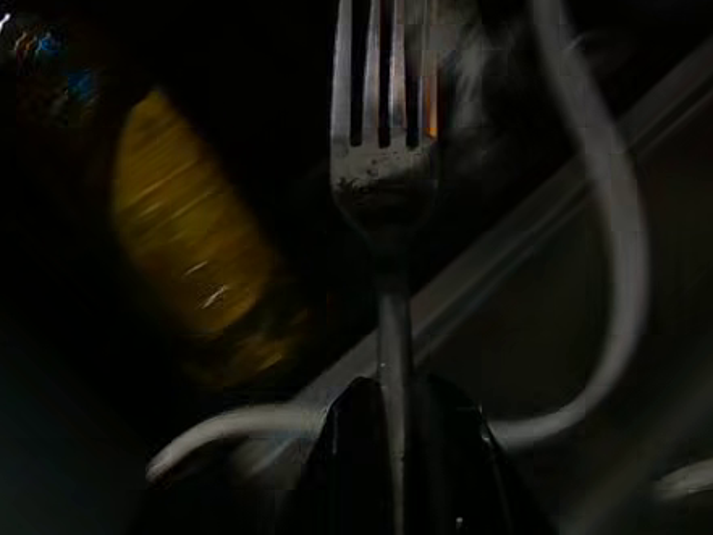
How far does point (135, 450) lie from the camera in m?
0.331

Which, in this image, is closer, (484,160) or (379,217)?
(379,217)

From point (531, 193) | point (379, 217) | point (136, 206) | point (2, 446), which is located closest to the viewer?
point (379, 217)

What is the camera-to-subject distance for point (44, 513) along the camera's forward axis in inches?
10.84

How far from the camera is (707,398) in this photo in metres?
0.452

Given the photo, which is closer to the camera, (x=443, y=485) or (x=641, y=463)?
(x=443, y=485)

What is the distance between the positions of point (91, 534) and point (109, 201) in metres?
0.161

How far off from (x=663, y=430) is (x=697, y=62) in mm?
253

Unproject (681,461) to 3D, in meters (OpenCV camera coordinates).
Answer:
(0.215, 0.128, 0.431)

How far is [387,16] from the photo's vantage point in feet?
0.433

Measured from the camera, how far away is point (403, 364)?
10.1 centimetres

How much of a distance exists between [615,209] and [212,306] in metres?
0.252

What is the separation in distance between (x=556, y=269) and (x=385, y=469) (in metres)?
0.352

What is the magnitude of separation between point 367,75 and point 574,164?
33.0cm

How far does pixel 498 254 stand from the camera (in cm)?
40.1

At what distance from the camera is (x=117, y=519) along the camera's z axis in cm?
29.8

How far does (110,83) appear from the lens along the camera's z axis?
31.9 cm

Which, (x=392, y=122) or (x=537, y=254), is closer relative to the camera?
(x=392, y=122)

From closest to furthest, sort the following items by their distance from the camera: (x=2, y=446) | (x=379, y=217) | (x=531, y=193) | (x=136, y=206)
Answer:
1. (x=379, y=217)
2. (x=2, y=446)
3. (x=136, y=206)
4. (x=531, y=193)

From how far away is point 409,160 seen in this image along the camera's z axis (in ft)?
0.394

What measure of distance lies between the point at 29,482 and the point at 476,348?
24.5 cm

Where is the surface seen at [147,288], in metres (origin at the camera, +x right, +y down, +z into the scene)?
(-0.112, 0.011, 0.350)

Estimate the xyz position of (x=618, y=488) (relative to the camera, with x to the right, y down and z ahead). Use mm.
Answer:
(172, 145, 426)
